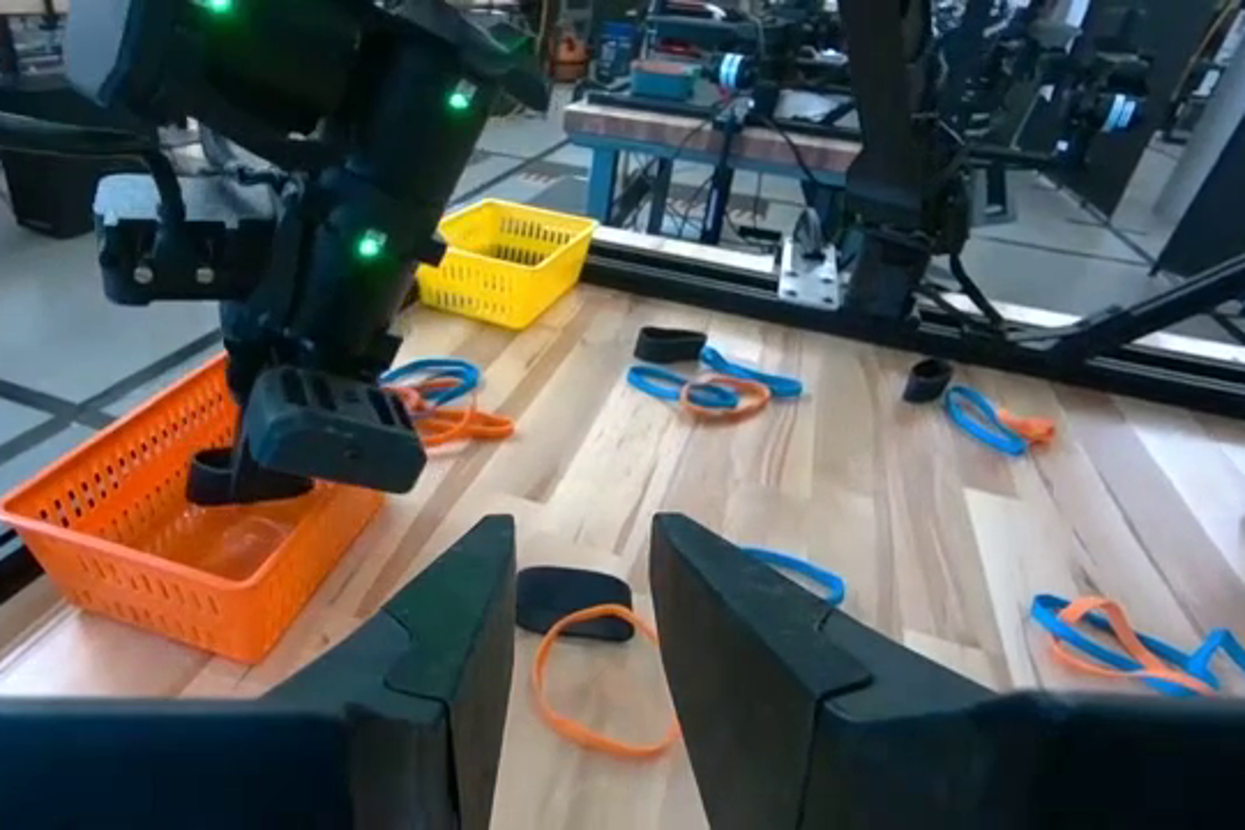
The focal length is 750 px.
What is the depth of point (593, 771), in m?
0.266
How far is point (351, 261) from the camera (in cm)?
26.4
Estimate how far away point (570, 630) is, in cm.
31.5
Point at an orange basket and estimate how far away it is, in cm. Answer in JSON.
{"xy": [224, 586], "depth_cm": 25.3}
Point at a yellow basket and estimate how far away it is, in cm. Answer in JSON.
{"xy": [510, 266], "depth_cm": 55.5}
